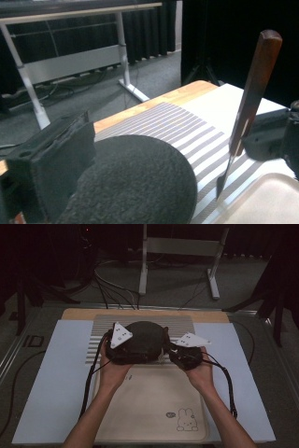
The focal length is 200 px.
Tell which is farther away: the spot at x=148, y=22 or the round black plate at x=142, y=182.

the spot at x=148, y=22

Need to know the nearer one: the spot at x=74, y=121 or the spot at x=38, y=50.

the spot at x=74, y=121

How far apart are the spot at x=38, y=50 and the spot at x=111, y=52 in real space, point to point?

59.0 centimetres

The spot at x=122, y=174 is less than 14 centimetres from camera, true?

no

From where this photo was taken, how far away is the spot at x=111, y=52?

169.9 centimetres

I want to know how far the spot at x=170, y=156 is from the camera.

33.0 centimetres

Say the depth of the spot at x=195, y=45.

143.0 centimetres

Now find how far the spot at x=122, y=174 is from the round black plate at x=142, y=182.

3.6 centimetres

